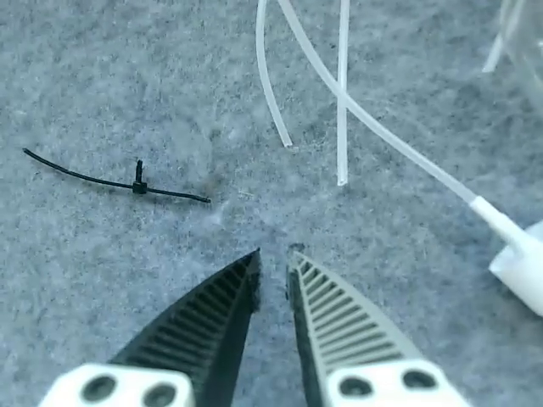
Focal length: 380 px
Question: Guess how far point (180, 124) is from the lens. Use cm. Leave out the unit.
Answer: 16.2

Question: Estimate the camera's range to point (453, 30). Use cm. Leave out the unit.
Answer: 12.6

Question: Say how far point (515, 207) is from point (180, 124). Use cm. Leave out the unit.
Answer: 12.6

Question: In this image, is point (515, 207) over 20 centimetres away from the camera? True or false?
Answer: False

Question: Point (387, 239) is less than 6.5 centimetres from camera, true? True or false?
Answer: False

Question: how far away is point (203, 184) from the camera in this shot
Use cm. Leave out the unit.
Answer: 15.6

